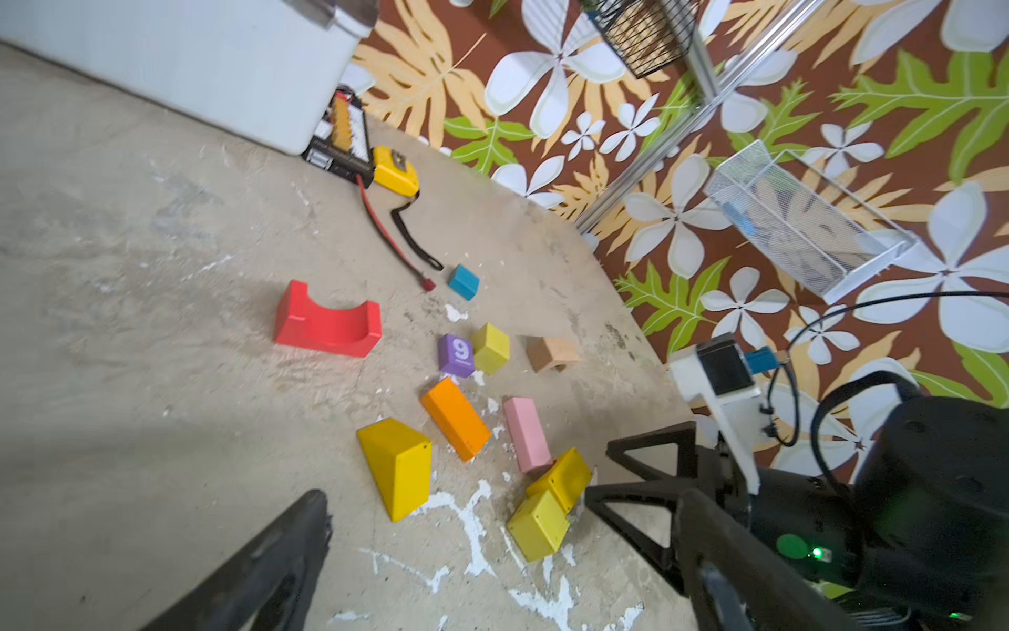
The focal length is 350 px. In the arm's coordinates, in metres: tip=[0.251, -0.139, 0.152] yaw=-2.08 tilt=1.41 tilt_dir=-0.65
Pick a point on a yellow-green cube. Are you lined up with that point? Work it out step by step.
Yellow-green cube: at (537, 527)
Where the gripper would land if it went straight down: below the picture
Error right in the picture ≈ 0.129 m
Error up in the picture ≈ 0.065 m
Picture right, in the arm's axes = (cos(yaw), sin(yaw)) = (cos(-2.08), sin(-2.08)) = (-0.487, -0.873)
Picture up, in the arm's axes = (-sin(yaw), cos(yaw)) = (0.873, -0.487)
Move = error right * picture right + error up * picture up = 0.129 * (-0.487, -0.873) + 0.065 * (0.873, -0.487) = (-0.006, -0.144) m
New position = tip + move = (0.251, -0.139) + (-0.006, -0.144) = (0.245, -0.283) m
Distance to move = sqrt((-0.006)^2 + (-0.144)^2) = 0.144 m
Lined up (within 0.02 m)? 0.144 >= 0.02, so no
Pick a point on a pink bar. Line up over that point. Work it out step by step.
Pink bar: at (520, 408)
Where the gripper would land if it went straight down: below the picture
Error right in the picture ≈ 0.128 m
Error up in the picture ≈ 0.165 m
Picture right, in the arm's axes = (cos(yaw), sin(yaw)) = (cos(-2.08), sin(-2.08)) = (-0.487, -0.873)
Picture up, in the arm's axes = (-sin(yaw), cos(yaw)) = (0.873, -0.487)
Move = error right * picture right + error up * picture up = 0.128 * (-0.487, -0.873) + 0.165 * (0.873, -0.487) = (0.082, -0.192) m
New position = tip + move = (0.251, -0.139) + (0.082, -0.192) = (0.333, -0.331) m
Distance to move = sqrt(0.082^2 + (-0.192)^2) = 0.209 m
Lined up before the move (within 0.02 m)? 0.209 >= 0.02, so no
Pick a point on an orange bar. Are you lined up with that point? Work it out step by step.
Orange bar: at (446, 404)
Where the gripper would land if it went straight down: below the picture
Error right in the picture ≈ 0.050 m
Error up in the picture ≈ 0.133 m
Picture right, in the arm's axes = (cos(yaw), sin(yaw)) = (cos(-2.08), sin(-2.08)) = (-0.487, -0.873)
Picture up, in the arm's axes = (-sin(yaw), cos(yaw)) = (0.873, -0.487)
Move = error right * picture right + error up * picture up = 0.050 * (-0.487, -0.873) + 0.133 * (0.873, -0.487) = (0.092, -0.108) m
New position = tip + move = (0.251, -0.139) + (0.092, -0.108) = (0.343, -0.247) m
Distance to move = sqrt(0.092^2 + (-0.108)^2) = 0.142 m
Lined up (within 0.02 m)? 0.142 >= 0.02, so no
